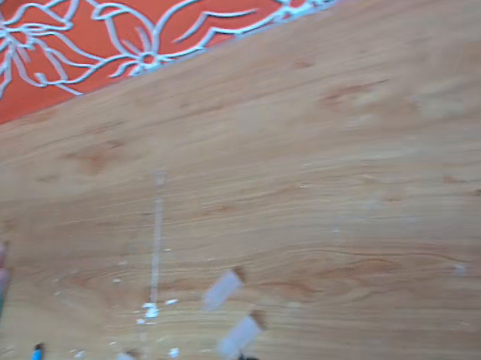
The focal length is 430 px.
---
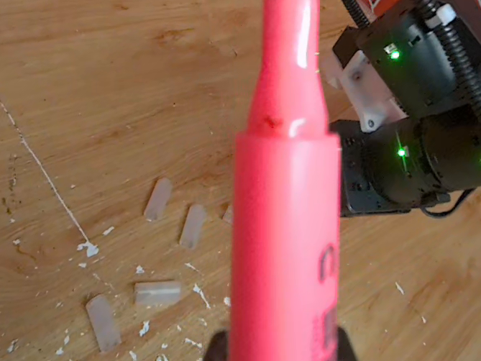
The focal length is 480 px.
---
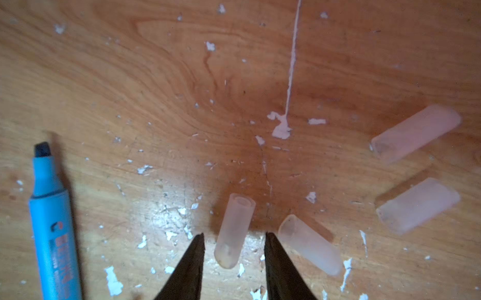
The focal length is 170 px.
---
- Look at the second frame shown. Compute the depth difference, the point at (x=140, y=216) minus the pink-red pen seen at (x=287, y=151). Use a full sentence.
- Along the optical axis, the point at (x=140, y=216) is offset behind the pink-red pen seen at (x=287, y=151) by 0.403 meters.
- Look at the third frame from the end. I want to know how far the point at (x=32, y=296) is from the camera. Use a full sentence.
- The distance from the camera to the point at (x=32, y=296) is 0.467 meters.
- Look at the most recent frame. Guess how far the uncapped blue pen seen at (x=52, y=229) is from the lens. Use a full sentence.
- The distance from the camera to the uncapped blue pen seen at (x=52, y=229) is 0.092 meters.
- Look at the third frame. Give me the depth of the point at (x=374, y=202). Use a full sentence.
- The range from the camera to the point at (x=374, y=202) is 0.112 meters.
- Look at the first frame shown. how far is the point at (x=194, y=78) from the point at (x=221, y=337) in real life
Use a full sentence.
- The vector from the point at (x=221, y=337) to the point at (x=194, y=78) has a length of 0.338 meters.
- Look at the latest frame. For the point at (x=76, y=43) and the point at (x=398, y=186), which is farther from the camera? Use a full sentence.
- Of the point at (x=76, y=43) and the point at (x=398, y=186), the one sitting further away is the point at (x=398, y=186).
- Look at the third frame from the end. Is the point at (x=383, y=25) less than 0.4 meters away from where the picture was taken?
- no
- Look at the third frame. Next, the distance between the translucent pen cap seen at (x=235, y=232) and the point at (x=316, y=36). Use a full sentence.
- The actual distance between the translucent pen cap seen at (x=235, y=232) and the point at (x=316, y=36) is close to 0.117 meters.
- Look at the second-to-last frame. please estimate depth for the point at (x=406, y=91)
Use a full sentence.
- From where the picture was taken, the point at (x=406, y=91) is about 0.289 meters away.
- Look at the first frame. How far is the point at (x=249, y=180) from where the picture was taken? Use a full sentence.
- In camera coordinates, the point at (x=249, y=180) has a depth of 0.458 meters.
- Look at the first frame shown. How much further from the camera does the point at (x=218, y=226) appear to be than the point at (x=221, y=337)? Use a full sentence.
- The point at (x=218, y=226) is farther from the camera than the point at (x=221, y=337) by 0.065 meters.
